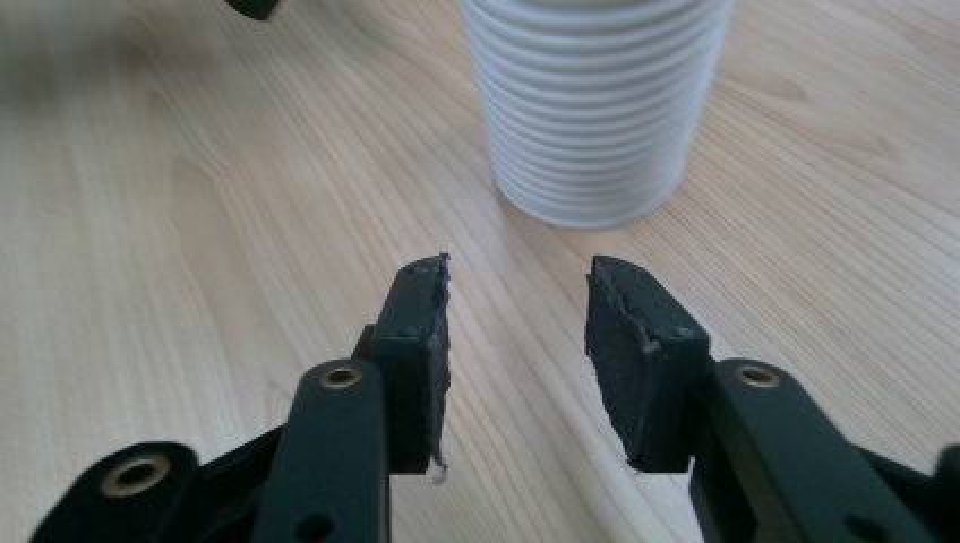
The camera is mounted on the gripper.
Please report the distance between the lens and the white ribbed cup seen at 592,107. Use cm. Roughly 12.6 cm.
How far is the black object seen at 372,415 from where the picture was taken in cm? Roughly 7.6 cm.
